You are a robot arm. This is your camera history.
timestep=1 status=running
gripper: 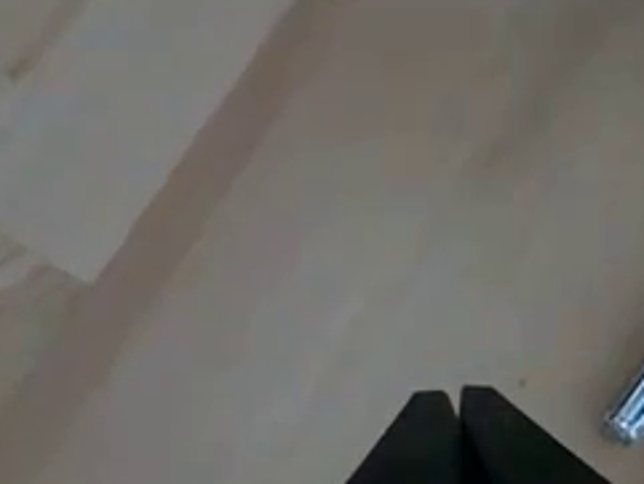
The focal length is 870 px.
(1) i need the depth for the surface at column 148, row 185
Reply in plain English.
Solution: The surface at column 148, row 185 sits about 21.6 cm away.
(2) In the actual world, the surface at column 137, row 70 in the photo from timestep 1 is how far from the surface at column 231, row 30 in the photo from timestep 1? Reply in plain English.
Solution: It comes to 2.6 cm.
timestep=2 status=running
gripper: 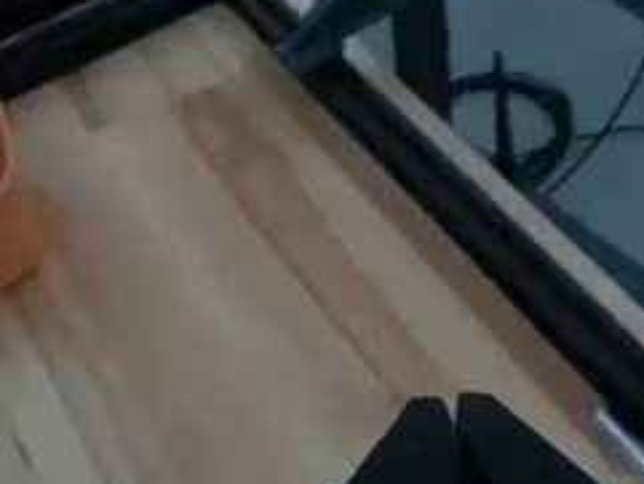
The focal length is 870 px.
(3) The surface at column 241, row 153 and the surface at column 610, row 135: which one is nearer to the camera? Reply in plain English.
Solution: Should be the surface at column 241, row 153.
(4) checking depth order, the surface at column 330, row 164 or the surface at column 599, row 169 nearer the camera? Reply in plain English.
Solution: The closer one is the surface at column 330, row 164.
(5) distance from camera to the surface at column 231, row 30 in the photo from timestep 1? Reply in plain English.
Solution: It's roughly 23.0 cm from the lens.
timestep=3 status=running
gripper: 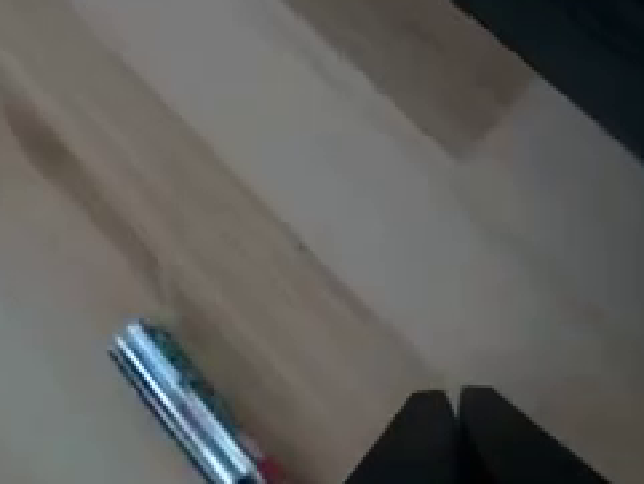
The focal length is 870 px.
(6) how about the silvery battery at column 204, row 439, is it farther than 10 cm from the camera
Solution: yep
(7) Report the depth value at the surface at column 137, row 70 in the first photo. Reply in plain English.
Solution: 22.6 cm, roughly.
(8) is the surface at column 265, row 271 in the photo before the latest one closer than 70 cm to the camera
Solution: yep
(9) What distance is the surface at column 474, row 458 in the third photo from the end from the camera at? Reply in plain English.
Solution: Depth: 8.4 cm.
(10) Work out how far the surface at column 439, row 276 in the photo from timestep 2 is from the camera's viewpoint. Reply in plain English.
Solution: Looks like 38.2 cm.
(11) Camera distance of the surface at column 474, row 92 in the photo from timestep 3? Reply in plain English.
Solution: That's 12.4 cm.
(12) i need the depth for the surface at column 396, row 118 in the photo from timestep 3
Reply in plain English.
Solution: Close to 12.9 cm.
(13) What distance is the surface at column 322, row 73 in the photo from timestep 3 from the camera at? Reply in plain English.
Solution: About 13.6 cm from the camera.
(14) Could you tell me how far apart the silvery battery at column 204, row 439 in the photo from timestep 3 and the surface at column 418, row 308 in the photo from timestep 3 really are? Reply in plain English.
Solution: approx 4.1 cm
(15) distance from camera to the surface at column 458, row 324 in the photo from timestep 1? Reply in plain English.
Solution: It's about 20.5 cm away.
